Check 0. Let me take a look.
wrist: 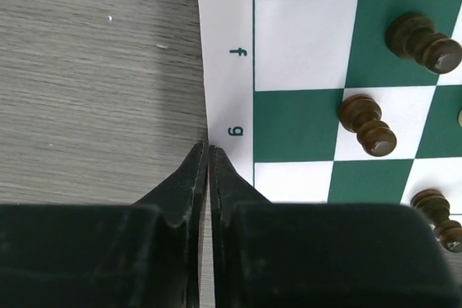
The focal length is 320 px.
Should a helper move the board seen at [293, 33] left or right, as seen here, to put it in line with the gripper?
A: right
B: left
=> B
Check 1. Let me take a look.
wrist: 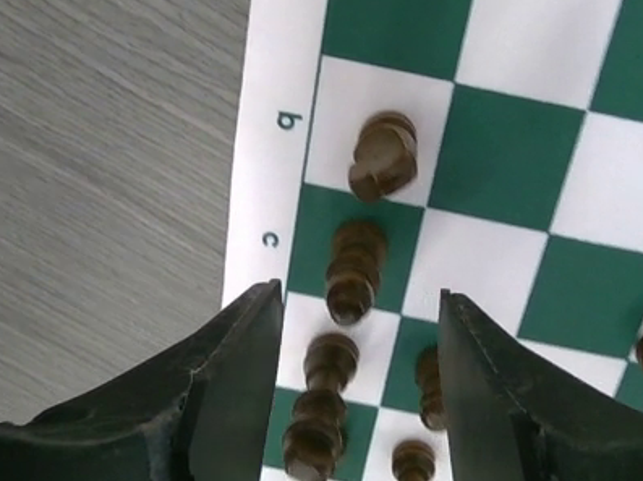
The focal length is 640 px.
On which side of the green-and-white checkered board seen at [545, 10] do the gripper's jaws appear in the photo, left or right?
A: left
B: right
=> A
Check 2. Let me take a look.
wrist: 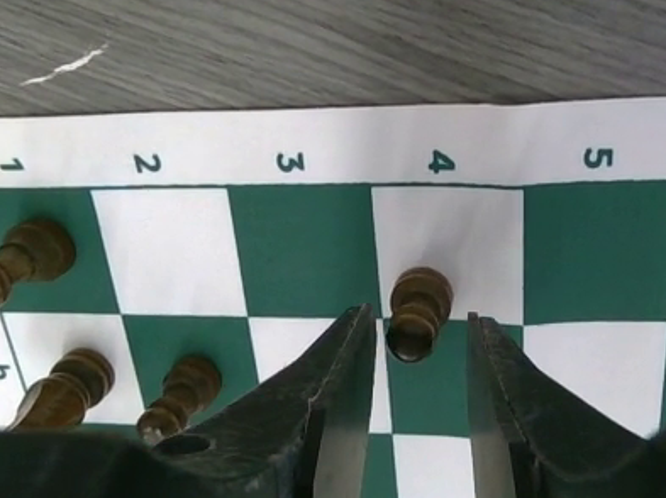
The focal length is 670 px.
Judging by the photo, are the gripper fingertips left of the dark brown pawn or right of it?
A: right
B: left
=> A
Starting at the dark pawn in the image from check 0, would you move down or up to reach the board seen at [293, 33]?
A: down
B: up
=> B
